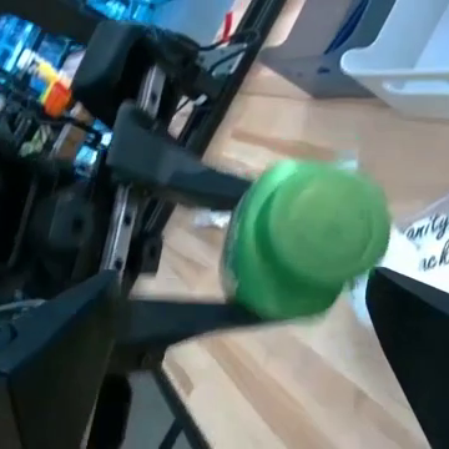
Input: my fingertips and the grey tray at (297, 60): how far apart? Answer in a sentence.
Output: The distance separating the grey tray at (297, 60) from the fingertips is 35.6cm.
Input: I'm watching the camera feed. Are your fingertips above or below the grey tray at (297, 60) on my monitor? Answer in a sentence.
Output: In the 2D image, the fingertips are below the grey tray at (297, 60).
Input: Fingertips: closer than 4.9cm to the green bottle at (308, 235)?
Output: yes
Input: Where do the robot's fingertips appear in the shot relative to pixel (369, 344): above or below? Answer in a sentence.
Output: The robot's fingertips appear above pixel (369, 344) in the shot.
